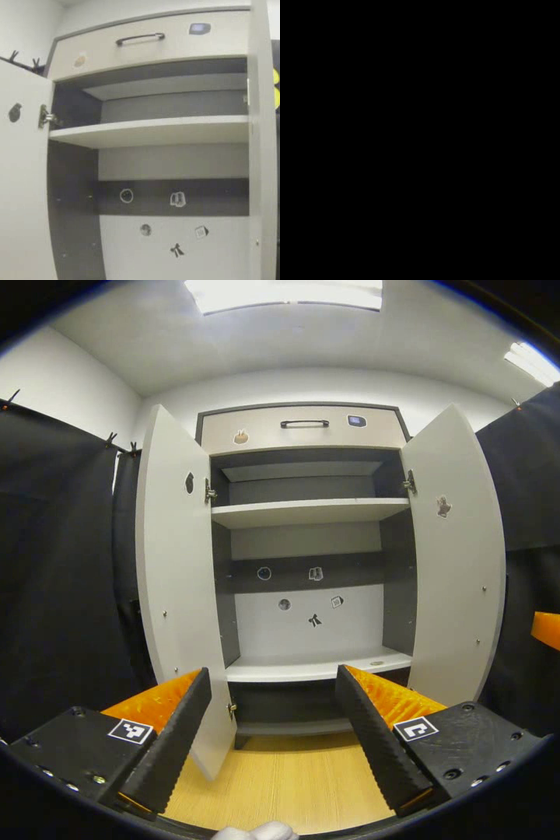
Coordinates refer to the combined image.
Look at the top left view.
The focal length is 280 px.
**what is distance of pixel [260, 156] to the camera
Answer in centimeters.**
Roughly 23.9cm from the viewpoint.

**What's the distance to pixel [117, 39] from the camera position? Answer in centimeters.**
I'd estimate 65.4cm.

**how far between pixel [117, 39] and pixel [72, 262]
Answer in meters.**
They're about 0.680m apart.

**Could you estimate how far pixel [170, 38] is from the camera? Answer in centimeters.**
60.5cm or so.

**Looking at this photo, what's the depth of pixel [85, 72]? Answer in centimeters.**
About 65.9cm from the camera.

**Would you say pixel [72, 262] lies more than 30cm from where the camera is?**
yes

